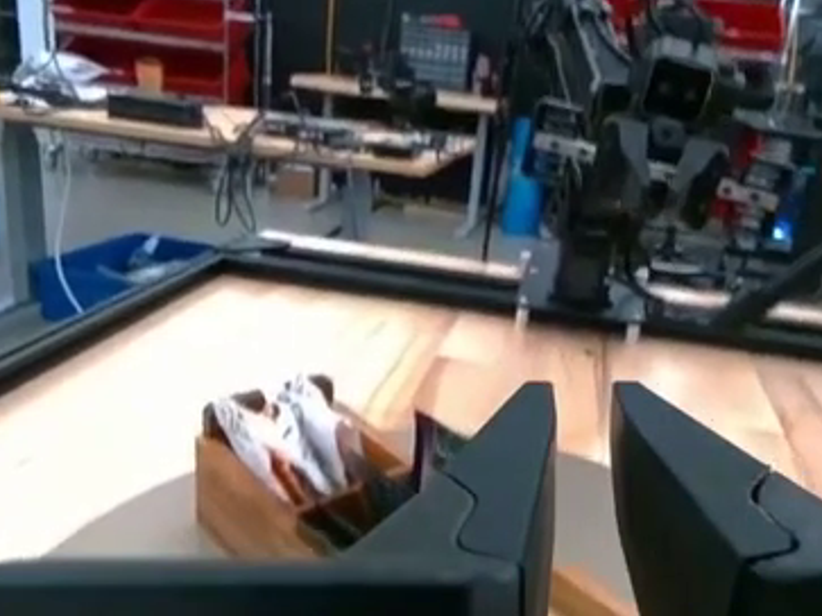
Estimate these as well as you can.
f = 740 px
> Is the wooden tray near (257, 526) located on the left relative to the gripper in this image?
Yes
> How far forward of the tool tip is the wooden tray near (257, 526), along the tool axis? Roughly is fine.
0.17 meters
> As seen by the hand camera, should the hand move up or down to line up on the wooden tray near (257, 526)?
Down
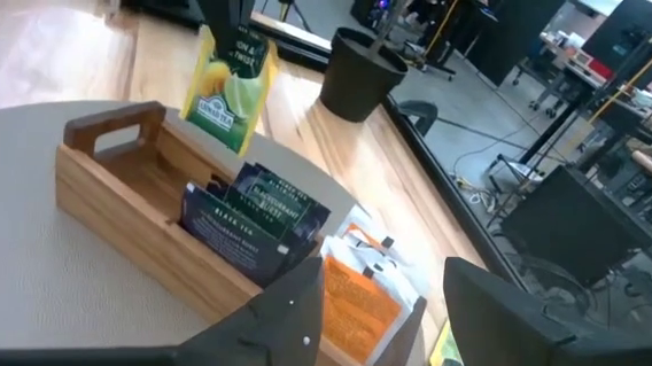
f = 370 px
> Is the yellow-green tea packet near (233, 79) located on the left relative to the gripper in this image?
Yes
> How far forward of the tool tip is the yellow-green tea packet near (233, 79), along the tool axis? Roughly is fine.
0.16 meters
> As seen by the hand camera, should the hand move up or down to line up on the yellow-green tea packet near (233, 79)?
Up
